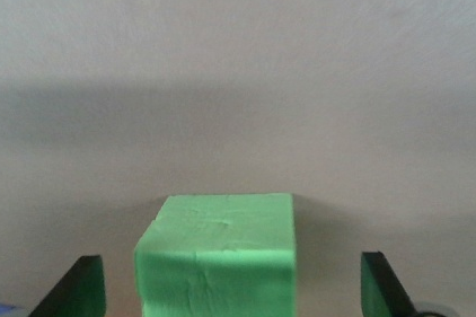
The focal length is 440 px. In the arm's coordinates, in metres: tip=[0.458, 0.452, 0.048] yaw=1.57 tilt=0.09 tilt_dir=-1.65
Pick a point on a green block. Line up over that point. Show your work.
Green block: pixel (213, 255)
Where the gripper would land: (234, 258)
Error right in the image: about -0.005 m
Error up in the image: about 0.010 m
Image right, in the arm's axes = (cos(yaw), sin(yaw)) = (cos(1.57), sin(1.57)) = (0.001, 1.000)
Image up, in the arm's axes = (-sin(yaw), cos(yaw)) = (-1.000, 0.001)
Move = error right * image right + error up * image up = -0.005 * (0.001, 1.000) + 0.010 * (-1.000, 0.001) = (-0.010, -0.005) m
New position = tip + move = (0.458, 0.452) + (-0.010, -0.005) = (0.448, 0.447) m
Distance to move = sqrt((-0.010)^2 + (-0.005)^2) = 0.011 m
Already lined up (within 0.02 m)? 0.011 < 0.02, so yes
